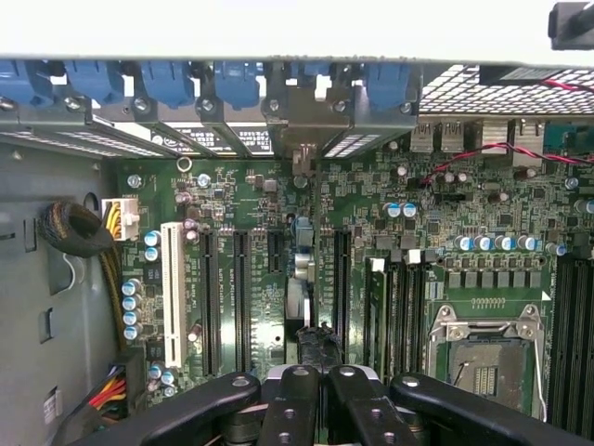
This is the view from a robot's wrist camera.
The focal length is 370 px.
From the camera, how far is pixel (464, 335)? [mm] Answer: About 230 millimetres.
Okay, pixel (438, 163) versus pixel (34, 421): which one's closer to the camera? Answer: Pixel (34, 421).
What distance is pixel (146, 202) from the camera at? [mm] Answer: About 219 millimetres.
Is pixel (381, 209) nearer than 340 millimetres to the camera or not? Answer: Yes.
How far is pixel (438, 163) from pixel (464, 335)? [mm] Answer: About 110 millimetres.
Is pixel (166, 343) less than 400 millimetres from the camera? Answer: Yes.
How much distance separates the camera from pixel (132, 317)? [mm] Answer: About 218 millimetres.
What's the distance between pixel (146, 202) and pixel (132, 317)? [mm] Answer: About 69 millimetres.
